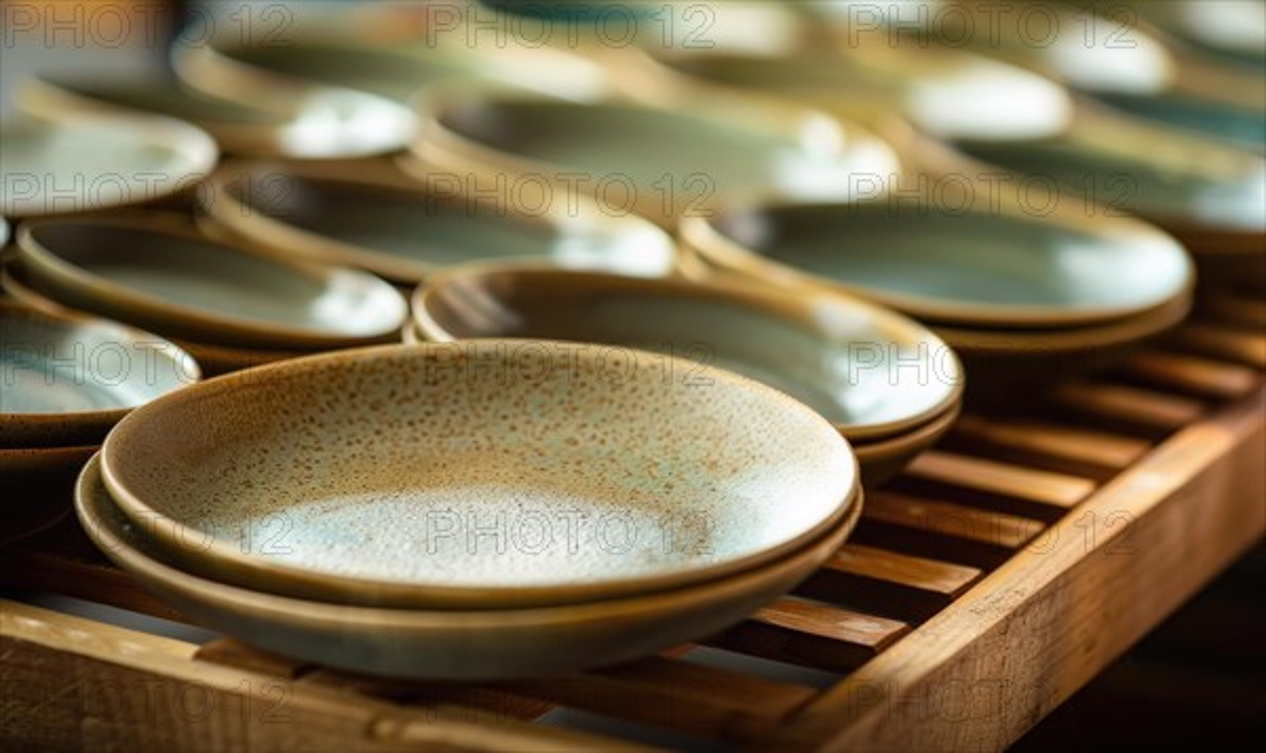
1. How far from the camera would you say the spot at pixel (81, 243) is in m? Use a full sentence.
The spot at pixel (81, 243) sits 1.134 m from the camera.
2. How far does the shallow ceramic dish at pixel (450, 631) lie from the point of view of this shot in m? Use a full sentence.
Looking through the camera, the shallow ceramic dish at pixel (450, 631) is about 0.801 m away.
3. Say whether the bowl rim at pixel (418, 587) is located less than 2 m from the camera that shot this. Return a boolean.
True
